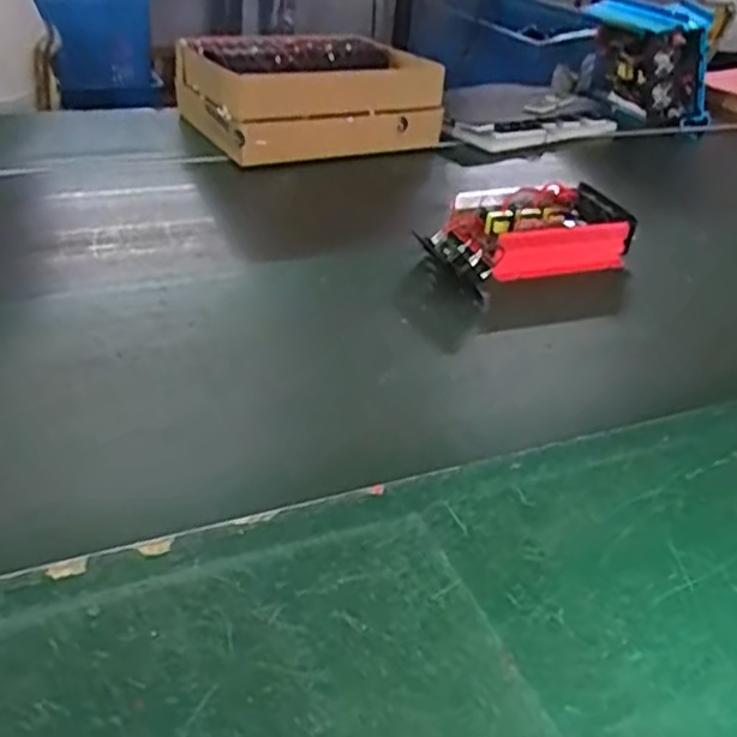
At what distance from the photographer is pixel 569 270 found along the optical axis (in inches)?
39.76

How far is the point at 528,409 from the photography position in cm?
83.8

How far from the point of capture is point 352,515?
2.040ft

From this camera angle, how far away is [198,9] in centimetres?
233.3

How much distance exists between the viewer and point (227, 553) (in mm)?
576

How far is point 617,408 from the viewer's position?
881 millimetres

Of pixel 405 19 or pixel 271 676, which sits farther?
pixel 405 19

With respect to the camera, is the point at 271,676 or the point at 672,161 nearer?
the point at 271,676

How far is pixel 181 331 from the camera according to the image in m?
0.865

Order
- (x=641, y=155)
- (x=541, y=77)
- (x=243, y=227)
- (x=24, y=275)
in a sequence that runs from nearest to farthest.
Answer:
(x=24, y=275) < (x=243, y=227) < (x=641, y=155) < (x=541, y=77)

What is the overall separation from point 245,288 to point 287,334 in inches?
3.36

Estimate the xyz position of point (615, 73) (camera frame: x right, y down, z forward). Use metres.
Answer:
(0.499, -0.596, 1.590)

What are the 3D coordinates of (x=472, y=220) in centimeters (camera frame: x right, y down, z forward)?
(13.8, -19.7, 104.8)

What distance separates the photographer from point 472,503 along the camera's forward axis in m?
0.652

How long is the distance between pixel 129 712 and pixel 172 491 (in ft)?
1.223

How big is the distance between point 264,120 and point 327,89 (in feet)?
0.372

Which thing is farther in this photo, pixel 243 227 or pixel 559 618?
pixel 243 227

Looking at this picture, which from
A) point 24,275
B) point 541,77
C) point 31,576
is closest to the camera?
point 31,576

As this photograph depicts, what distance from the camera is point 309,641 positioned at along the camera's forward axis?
1.730ft

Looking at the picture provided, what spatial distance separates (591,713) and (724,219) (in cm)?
114.2

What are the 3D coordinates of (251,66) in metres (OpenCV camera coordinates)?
(-0.182, -0.469, 1.222)

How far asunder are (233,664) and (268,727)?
1.95 inches

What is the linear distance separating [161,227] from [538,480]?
610mm
